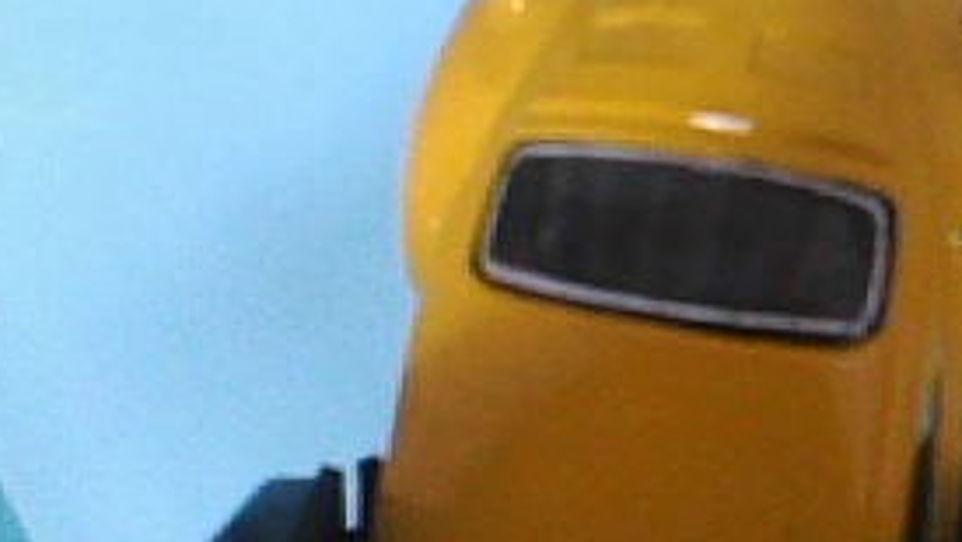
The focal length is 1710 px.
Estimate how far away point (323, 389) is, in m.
0.284
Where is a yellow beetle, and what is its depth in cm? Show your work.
Pixel: (732, 148)
Endpoints: (385, 478), (952, 534)
Apparent size = sqrt((952 - 385)^2 + (534 - 478)^2) = 570 px
Physical size ≈ 3.8 cm
Depth = focal length * physical size / apparent size = 1710 * 3.8 / 570 = 11.4 cm
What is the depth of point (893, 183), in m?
0.114
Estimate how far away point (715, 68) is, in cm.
11.7
